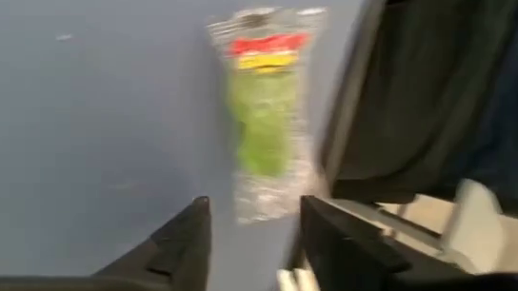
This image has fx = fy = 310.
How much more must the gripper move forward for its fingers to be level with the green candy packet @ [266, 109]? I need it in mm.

Approx. 9 mm.

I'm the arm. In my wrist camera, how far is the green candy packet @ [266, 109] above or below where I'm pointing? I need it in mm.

Jog 35 mm up.

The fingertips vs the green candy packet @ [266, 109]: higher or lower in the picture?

The fingertips are lower in the picture.

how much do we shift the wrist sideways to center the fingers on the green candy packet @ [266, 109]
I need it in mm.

4 mm to the right to line up with the green candy packet @ [266, 109].

